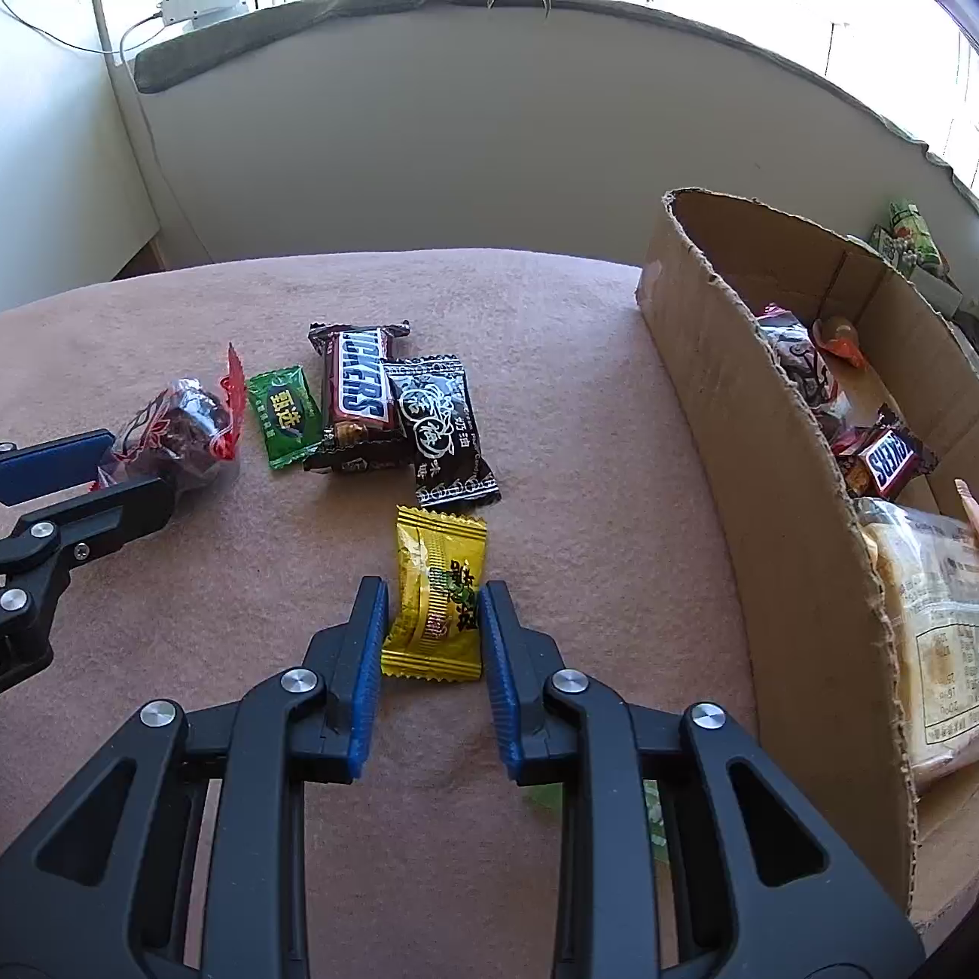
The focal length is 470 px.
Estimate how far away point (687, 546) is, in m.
0.131
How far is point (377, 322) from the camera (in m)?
0.199
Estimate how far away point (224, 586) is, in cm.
13.4
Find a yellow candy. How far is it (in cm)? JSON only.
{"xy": [431, 640], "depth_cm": 11.4}
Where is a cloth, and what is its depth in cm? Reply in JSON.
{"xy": [431, 858], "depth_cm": 8.6}
